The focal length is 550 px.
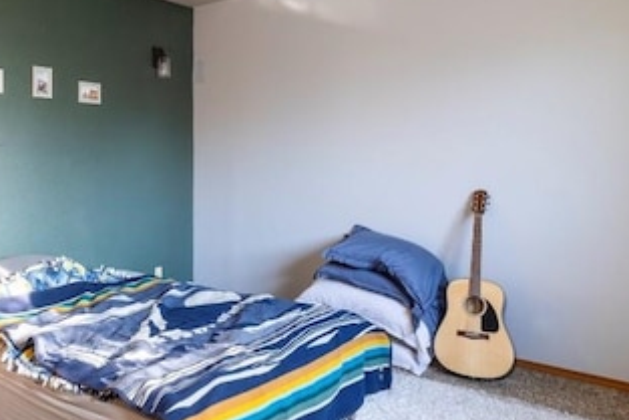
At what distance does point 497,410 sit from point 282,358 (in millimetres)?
1207

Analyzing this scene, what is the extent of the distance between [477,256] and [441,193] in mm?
459

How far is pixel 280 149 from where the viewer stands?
410 centimetres

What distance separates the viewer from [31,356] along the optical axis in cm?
215

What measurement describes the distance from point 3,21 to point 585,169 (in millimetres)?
3349

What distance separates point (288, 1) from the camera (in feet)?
12.9

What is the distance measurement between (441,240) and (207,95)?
82.4 inches

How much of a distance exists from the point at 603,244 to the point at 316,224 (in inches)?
64.6

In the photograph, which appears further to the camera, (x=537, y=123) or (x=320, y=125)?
(x=320, y=125)

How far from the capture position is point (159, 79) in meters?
4.08

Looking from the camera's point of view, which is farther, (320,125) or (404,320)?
(320,125)

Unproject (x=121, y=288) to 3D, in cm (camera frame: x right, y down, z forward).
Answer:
(-108, 43, 295)

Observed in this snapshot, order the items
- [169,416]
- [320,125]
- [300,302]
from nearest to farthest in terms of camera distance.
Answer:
[169,416], [300,302], [320,125]

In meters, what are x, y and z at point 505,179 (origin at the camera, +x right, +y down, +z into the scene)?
(1.03, -0.20, 3.41)

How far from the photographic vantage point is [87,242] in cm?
361

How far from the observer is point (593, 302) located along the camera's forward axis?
3306 millimetres

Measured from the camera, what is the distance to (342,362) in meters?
2.53

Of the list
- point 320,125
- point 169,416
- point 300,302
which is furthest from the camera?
point 320,125

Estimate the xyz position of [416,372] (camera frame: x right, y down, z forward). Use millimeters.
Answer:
(492, 837, 3219)

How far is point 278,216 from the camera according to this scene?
164 inches

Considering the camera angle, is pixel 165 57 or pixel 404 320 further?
pixel 165 57

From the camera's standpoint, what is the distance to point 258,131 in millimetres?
4172

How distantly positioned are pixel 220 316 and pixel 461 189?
167 centimetres
